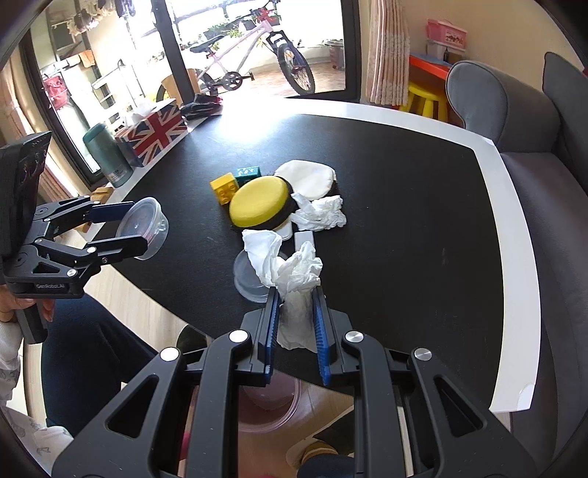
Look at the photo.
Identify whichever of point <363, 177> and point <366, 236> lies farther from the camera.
point <363, 177>

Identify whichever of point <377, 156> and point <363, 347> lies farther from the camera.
point <377, 156>

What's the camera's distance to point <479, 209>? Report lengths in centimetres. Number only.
24

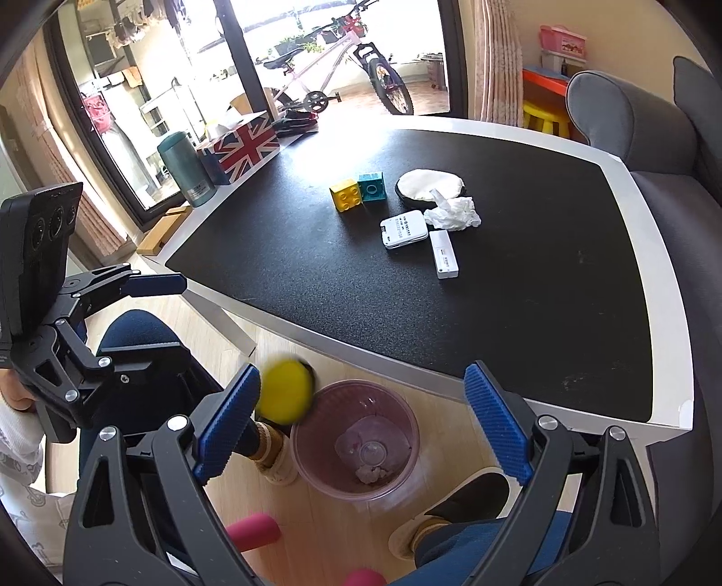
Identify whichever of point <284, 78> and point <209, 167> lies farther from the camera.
point <284, 78>

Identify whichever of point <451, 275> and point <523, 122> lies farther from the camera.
point <523, 122>

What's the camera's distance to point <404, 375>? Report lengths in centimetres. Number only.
21

